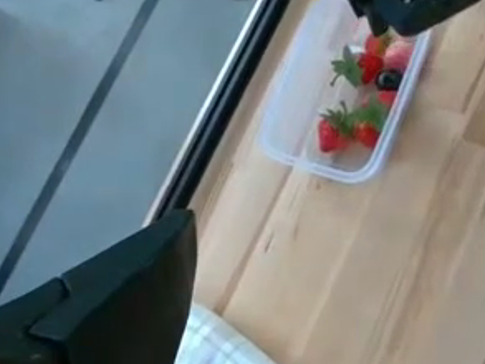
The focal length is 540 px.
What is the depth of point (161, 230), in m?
0.094
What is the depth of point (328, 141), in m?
0.509
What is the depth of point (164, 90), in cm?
189.4
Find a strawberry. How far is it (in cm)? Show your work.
Position in the image: (336, 124)
Edges: (335, 110), (335, 151)
Size in the image = 151 - 110 = 41 px
True size: about 4.0 cm
Depth = focal length * true size / size in the image = 540 * 4.0 / 41 = 52.7 cm
